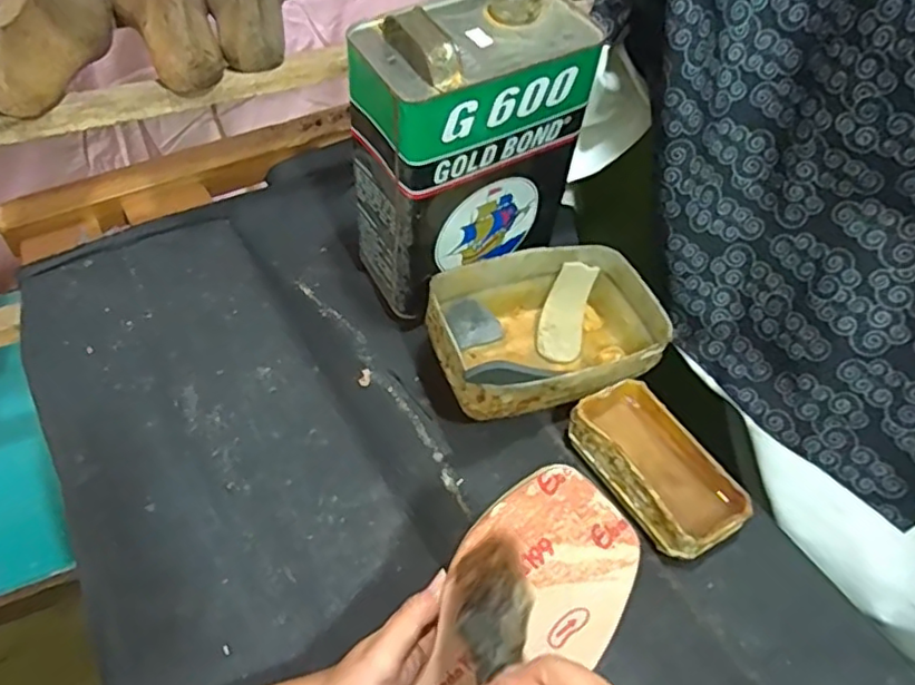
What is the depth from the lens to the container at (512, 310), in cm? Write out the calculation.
Opposite edges: (437, 358), (656, 296)
True size across the line of sight ~ 18.9 cm
Size in the image = sqrt((656 - 437)**2 + (358 - 296)**2) = 228 px
Focal length ~ 670 px
Distance = focal length * true size / size in the image = 670 * 18.9 / 228 = 55.5 cm
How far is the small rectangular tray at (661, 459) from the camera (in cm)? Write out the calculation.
Opposite edges: (592, 393), (718, 545)
True size across the line of sight ~ 14.7 cm
Size in the image = sqrt((718 - 592)**2 + (545 - 393)**2) = 197 px
Distance = focal length * true size / size in the image = 670 * 14.7 / 197 = 50.0 cm
